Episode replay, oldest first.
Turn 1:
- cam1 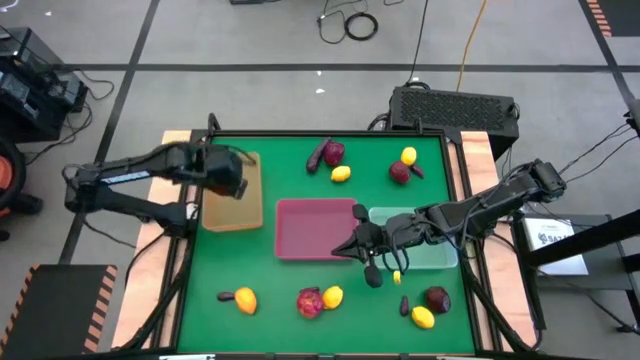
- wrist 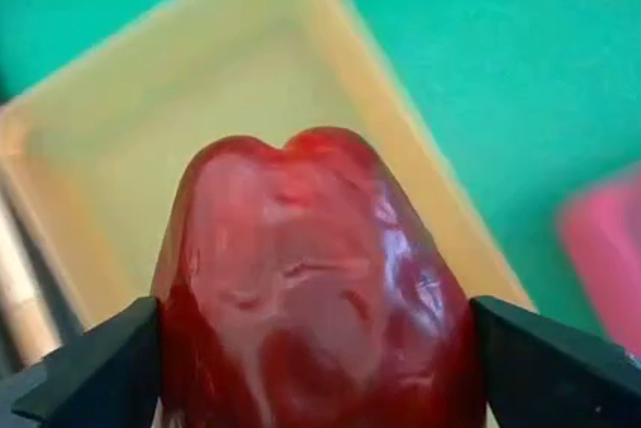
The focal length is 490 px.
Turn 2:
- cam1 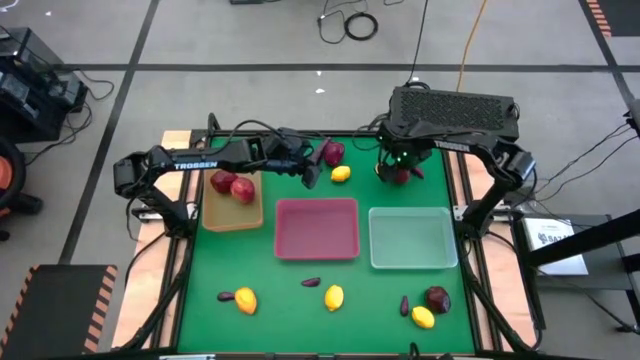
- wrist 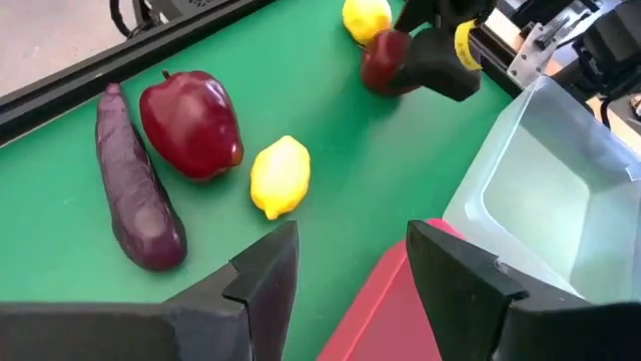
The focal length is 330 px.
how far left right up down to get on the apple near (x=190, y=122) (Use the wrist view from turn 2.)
Move 10.4 cm left and 1.8 cm up to align with the apple near (x=190, y=122).
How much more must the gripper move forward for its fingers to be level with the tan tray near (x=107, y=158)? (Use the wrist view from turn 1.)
Looks like 20.6 cm.
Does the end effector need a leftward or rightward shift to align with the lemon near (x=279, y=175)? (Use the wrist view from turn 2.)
Easy: left.
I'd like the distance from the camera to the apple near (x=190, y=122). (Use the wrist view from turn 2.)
Maybe 22.8 cm.
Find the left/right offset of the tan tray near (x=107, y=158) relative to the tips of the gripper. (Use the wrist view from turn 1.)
About 11.1 cm left.
